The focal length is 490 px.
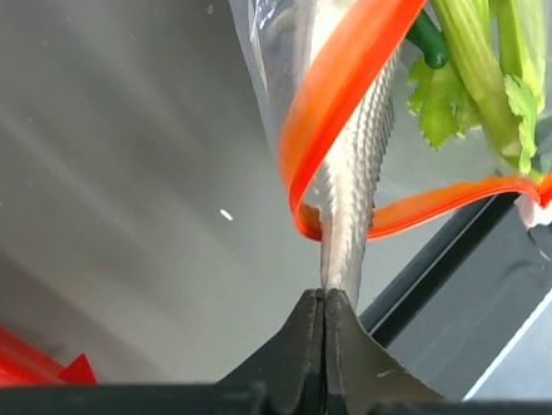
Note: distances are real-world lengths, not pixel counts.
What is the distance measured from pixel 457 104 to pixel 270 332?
0.511ft

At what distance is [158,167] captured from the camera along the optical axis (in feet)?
0.71

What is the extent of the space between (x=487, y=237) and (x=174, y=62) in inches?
10.04

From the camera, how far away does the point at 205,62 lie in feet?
0.71

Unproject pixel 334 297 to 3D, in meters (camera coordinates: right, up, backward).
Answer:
(0.016, -0.025, -0.132)

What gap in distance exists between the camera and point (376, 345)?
0.317 ft

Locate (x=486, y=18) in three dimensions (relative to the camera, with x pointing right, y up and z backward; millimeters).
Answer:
(93, 84, -213)

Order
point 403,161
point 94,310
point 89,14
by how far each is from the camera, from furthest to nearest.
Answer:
point 403,161, point 94,310, point 89,14

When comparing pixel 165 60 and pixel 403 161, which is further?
pixel 403 161

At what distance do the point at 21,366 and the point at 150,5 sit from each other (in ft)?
0.45

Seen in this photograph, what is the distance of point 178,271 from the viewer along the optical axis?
236 millimetres

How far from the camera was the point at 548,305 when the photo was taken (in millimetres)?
419

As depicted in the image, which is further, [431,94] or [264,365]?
[431,94]

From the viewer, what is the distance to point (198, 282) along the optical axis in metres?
0.24

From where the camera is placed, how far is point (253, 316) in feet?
0.87

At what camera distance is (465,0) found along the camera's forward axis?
206 mm

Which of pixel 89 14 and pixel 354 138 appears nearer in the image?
pixel 354 138

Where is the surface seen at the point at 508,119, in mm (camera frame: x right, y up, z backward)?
(103, 39, -209)

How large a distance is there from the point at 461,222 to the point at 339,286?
23.0cm

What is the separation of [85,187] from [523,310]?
0.36m

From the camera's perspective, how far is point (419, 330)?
0.34 metres

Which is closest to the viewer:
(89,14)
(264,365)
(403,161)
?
(264,365)

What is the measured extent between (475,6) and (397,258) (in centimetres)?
15.7
